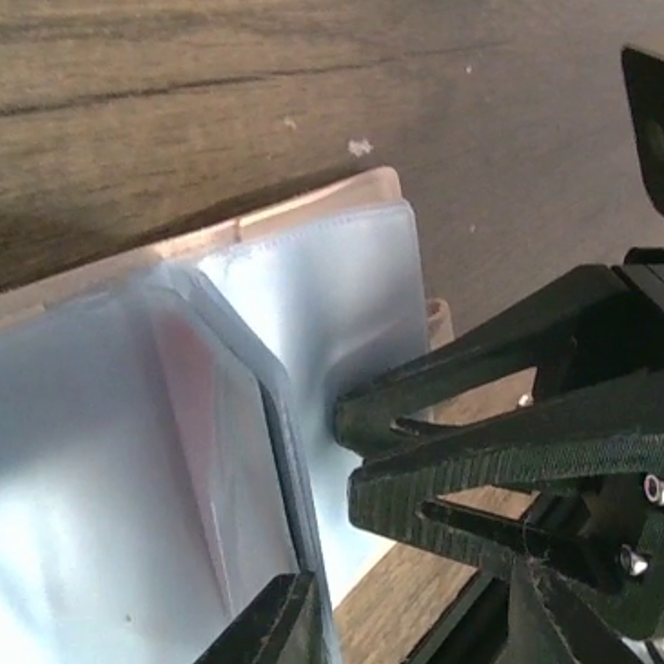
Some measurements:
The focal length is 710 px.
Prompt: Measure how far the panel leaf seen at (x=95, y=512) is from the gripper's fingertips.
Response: 6.6 centimetres

